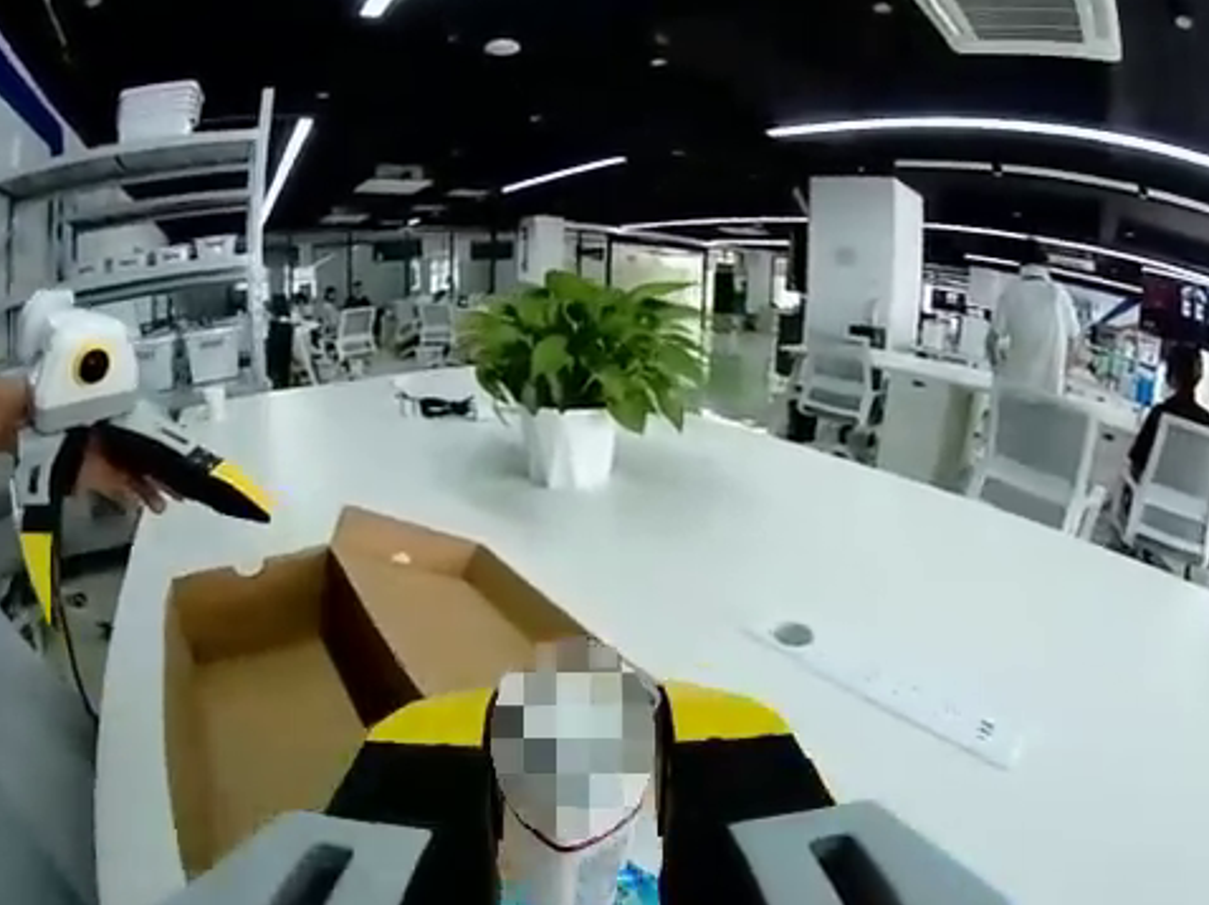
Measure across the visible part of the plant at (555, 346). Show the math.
Physical size ≈ 35.4 cm
Edge pixels: (465, 337), (704, 362)
Apparent size = sqrt((704 - 465)^2 + (362 - 337)^2) = 240 px
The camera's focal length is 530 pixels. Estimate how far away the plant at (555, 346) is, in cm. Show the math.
Distance from the camera = focal length * physical size / apparent size = 530 * 35.4 / 240 = 78.2 cm
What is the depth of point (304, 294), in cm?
590.6
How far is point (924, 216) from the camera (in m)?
4.768
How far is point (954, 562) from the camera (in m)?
0.566
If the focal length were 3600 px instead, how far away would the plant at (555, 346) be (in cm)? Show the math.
Distance from the camera = focal length * physical size / apparent size = 3600 * 35.4 / 240 = 531.0 cm
